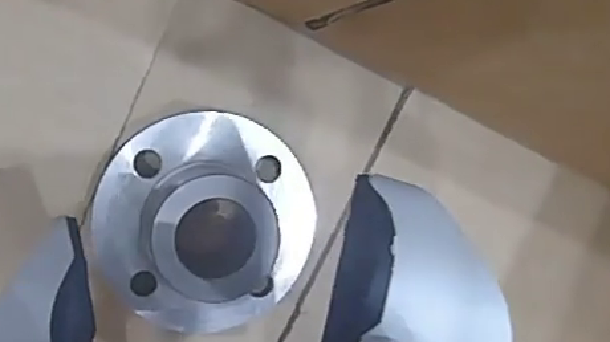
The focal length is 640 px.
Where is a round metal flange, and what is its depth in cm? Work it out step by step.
Position in the image: (208, 239)
Edges: (202, 112), (202, 332)
Apparent span = 332 - 112 = 220 px
Real span ~ 5.5 cm
Depth = focal length * real span / apparent span = 640 * 5.5 / 220 = 16.0 cm
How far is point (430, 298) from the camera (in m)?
0.097
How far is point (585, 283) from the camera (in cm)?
18.5
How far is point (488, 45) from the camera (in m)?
0.109
